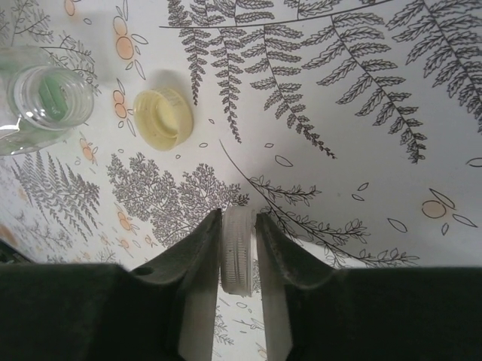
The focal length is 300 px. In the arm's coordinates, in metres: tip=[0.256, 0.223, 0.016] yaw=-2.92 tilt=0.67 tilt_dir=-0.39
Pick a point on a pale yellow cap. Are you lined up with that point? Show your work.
Pale yellow cap: at (163, 116)
Spot straight below the gripper: (239, 217)
Offset right in the picture ≈ -0.050 m
Offset up in the picture ≈ 0.042 m
Picture right, in the arm's axes = (cos(yaw), sin(yaw)) = (cos(-2.92), sin(-2.92)) = (-0.976, -0.220)
Picture up, in the arm's axes = (-sin(yaw), cos(yaw)) = (0.220, -0.976)
Move = offset right × picture right + offset up × picture up = -0.050 × (-0.976, -0.220) + 0.042 × (0.220, -0.976) = (0.058, -0.030) m
Goal = tip + move = (0.256, 0.223) + (0.058, -0.030) = (0.314, 0.193) m
Distance to move = √(0.058² + (-0.030)²) = 0.065 m
Lined up (within 0.02 m)? 0.065 ≥ 0.02, so no
